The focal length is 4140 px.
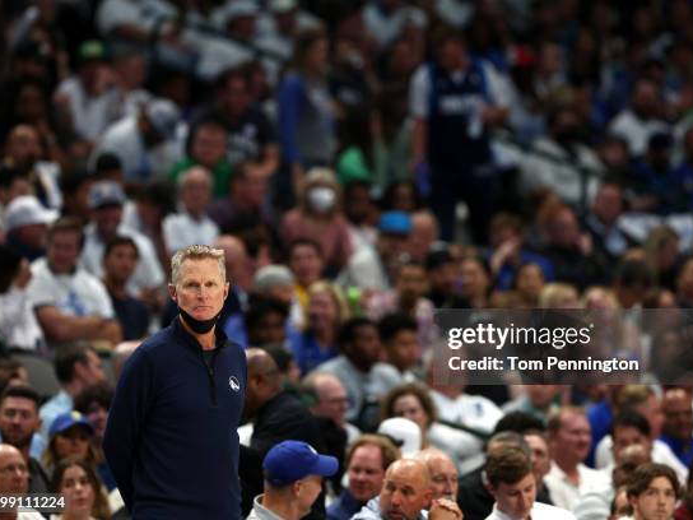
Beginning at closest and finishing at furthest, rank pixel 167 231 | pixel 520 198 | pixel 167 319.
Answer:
pixel 167 319 → pixel 167 231 → pixel 520 198

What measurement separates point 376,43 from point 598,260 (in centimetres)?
730

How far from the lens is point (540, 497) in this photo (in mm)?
22808

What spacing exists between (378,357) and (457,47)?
8.13m

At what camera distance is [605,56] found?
44.6 metres

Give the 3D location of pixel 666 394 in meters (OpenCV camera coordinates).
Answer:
(2.03, 0.85, 26.26)

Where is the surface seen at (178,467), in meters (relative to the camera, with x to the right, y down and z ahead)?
(-0.61, 0.76, 15.17)

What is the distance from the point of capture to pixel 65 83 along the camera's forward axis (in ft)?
116

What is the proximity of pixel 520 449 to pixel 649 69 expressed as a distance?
23132 millimetres

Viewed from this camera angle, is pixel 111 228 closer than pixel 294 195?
Yes

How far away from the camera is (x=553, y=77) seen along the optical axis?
42.4m

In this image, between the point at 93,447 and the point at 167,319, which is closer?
the point at 93,447

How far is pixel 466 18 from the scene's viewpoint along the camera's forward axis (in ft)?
144

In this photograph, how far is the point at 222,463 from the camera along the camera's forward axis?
15299mm

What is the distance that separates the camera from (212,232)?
31.6 metres

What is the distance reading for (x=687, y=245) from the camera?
1481 inches

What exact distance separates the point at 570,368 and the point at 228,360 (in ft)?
14.1

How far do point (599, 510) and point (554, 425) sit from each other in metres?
2.27

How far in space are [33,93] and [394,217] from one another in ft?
10.0

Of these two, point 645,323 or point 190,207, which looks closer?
point 645,323

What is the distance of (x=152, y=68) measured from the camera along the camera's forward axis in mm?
37414

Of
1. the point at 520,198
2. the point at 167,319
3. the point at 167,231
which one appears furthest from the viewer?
the point at 520,198

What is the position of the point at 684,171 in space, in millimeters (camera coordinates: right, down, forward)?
(3243, -849, 39706)
